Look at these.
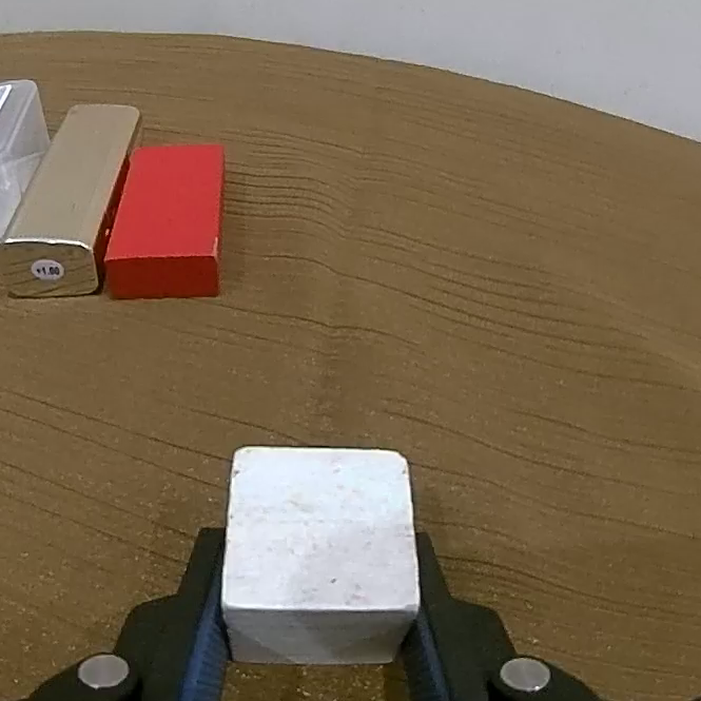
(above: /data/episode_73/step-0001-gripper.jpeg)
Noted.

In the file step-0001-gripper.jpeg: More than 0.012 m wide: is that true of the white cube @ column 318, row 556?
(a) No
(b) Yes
b
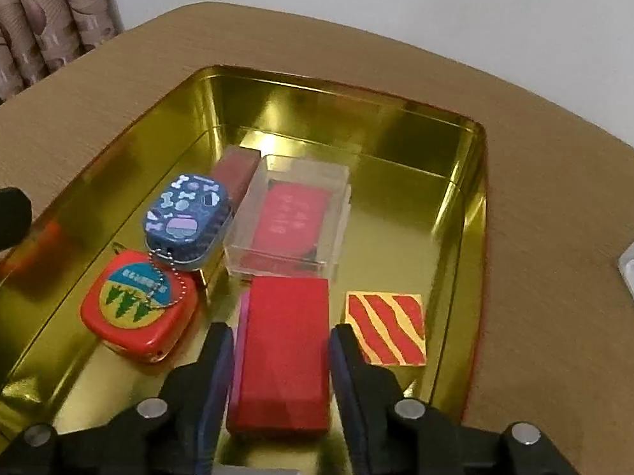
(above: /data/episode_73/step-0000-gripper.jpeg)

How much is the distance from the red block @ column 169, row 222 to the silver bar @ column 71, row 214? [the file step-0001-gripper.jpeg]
0.028 m
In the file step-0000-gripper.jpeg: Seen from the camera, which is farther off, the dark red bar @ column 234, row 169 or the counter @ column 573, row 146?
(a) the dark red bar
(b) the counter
b
